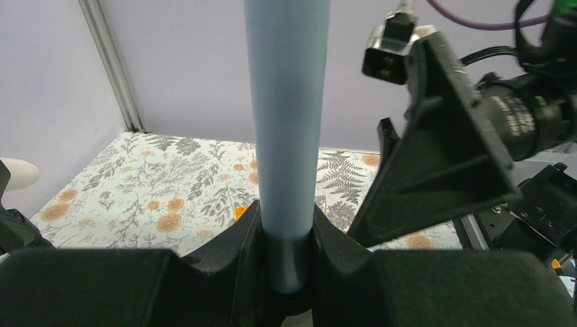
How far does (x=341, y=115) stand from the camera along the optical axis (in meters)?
0.67

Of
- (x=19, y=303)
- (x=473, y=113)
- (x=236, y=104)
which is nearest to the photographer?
(x=19, y=303)

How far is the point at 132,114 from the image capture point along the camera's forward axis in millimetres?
713

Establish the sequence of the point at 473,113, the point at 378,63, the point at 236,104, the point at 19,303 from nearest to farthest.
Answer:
the point at 19,303 < the point at 473,113 < the point at 378,63 < the point at 236,104

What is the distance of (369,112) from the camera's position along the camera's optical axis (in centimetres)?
65.7

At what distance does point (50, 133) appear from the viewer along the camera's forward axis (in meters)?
0.52

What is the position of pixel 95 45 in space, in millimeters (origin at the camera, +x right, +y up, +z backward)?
(-407, 252, -605)

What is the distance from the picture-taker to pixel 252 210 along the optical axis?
0.415 ft

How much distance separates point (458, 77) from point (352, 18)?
45.5cm

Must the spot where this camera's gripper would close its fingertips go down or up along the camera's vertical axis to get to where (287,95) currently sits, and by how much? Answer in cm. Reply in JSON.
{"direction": "up", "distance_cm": 3.6}

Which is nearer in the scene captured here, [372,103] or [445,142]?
[445,142]

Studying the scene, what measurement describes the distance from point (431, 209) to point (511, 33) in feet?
1.87

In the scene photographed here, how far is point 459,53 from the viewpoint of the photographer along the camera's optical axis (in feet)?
1.85

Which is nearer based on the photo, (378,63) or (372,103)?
(378,63)

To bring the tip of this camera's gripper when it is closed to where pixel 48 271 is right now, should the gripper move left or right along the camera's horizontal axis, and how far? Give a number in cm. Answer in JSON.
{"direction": "left", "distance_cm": 2.5}

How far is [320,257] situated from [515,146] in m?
0.17

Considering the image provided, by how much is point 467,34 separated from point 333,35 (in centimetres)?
25.0

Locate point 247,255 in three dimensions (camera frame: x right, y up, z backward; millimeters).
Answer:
(-12, -25, -83)

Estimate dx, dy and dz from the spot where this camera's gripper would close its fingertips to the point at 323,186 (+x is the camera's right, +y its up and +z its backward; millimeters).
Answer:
(66, -18, -405)

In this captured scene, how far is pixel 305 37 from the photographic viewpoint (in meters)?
0.06

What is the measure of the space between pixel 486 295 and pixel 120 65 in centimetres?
77.0

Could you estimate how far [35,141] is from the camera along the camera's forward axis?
493mm

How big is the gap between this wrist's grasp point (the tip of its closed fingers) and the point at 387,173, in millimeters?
59

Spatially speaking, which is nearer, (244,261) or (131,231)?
(244,261)

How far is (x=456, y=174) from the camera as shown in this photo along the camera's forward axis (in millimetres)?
152

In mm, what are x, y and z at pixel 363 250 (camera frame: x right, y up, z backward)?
(21, -24, -83)

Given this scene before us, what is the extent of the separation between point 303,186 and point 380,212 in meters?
0.08
